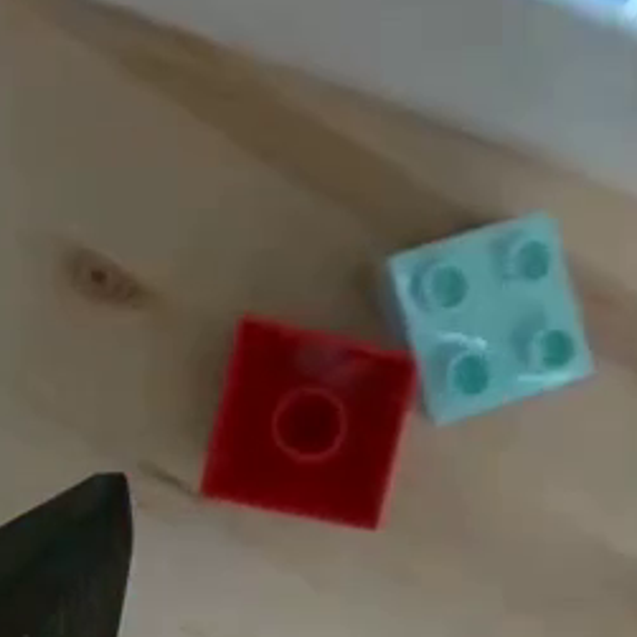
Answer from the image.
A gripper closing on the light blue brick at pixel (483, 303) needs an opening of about 3 cm.
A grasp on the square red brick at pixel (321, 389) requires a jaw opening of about 3 cm.
